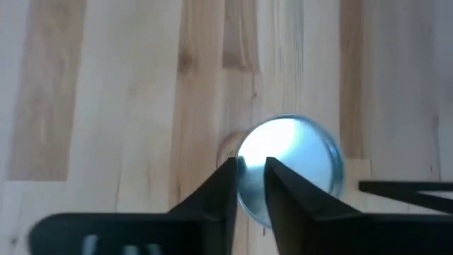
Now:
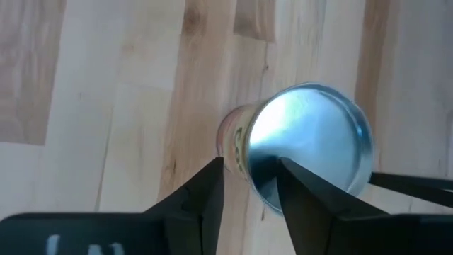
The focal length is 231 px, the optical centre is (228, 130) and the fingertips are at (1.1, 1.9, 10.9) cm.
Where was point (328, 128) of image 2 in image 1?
[307, 152]
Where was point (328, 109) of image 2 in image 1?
[306, 136]
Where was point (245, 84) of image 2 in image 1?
[237, 111]
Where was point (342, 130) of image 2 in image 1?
[320, 154]
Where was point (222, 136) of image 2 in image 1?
[220, 159]
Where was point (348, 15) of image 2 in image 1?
[325, 44]
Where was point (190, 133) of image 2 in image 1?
[192, 159]
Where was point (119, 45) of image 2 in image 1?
[126, 88]
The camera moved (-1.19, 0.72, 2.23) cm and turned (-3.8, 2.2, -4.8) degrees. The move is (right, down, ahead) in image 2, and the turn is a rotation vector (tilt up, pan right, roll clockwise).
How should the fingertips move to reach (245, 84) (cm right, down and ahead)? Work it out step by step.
Same point in image 1: (237, 111)
Lens distortion: small
Without the rotation = (237, 111) rotated by (3.8, -2.2, 4.8) degrees = (230, 96)
Parallax in x = 230 - 245 = -15 px
Pixels from centre = 230 - 228 = 2 px
Depth = (focal length * move right - pixels from centre * move ahead) / parallax = (231 * (-1.19) - 2 * 2.23) / (-15) = (-274.89 - 4.46) / (-15) = -279.35 / (-15) = 18.6 cm
Right of the camera = (x - centre x) * depth / focal length = (245 - 228) * 18.6 / 231 = 1.4 cm
Down from the camera = (y - centre y) * depth / focal length = (84 - 130) * 18.6 / 231 = -3.7 cm
From the fingertips = (right, down, depth) - fingertips = (1.4, -3.7, 18.6) - (1.1, 1.9, 10.9) = (0.3, -5.6, 7.7) cm
If I closed now, would that point be between the fingertips? no
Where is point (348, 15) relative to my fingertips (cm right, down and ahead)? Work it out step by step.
Same point in image 1: (325, 44)
Lens distortion: small
Without the rotation = (325, 44) rotated by (3.8, -2.2, 4.8) degrees = (325, 36)
Parallax in x = 325 - 348 = -23 px
Pixels from centre = 325 - 228 = 97 px
Depth = (focal length * move right - pixels from centre * move ahead) / parallax = (231 * (-1.19) - 97 * 2.23) / (-23) = (-274.89 - 216.31) / (-23) = -491.2 / (-23) = 21.4 cm
Right of the camera ~ 11.3 cm
Down from the camera ~ -10.8 cm
From the fingertips = (right, down, depth) - fingertips = (11.3, -10.8, 21.4) - (1.1, 1.9, 10.9) = (10.2, -12.7, 10.5) cm
If I closed now, would that point be between the fingertips? no
